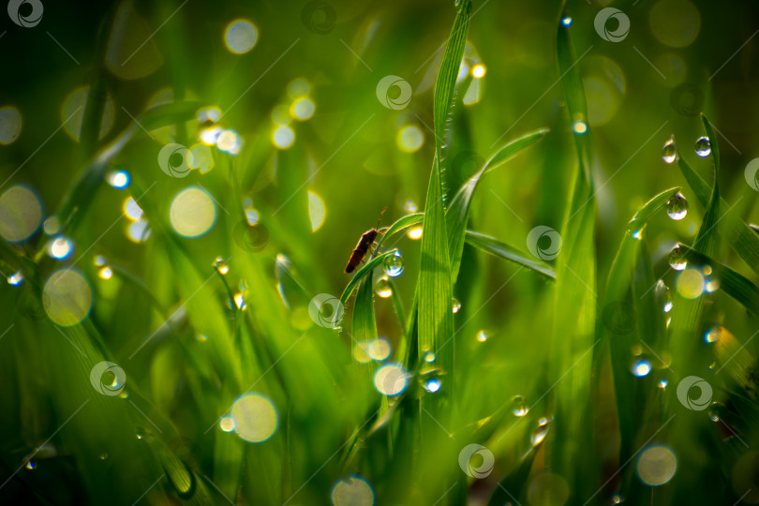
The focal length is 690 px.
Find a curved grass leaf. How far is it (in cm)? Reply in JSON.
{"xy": [620, 332], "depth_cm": 9.7}
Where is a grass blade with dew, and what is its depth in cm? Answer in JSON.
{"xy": [572, 294], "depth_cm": 10.0}
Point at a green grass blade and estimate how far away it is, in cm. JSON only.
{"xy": [468, 192], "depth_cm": 10.2}
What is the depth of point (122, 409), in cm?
9.9
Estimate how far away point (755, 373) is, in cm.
10.0
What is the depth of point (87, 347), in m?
0.099
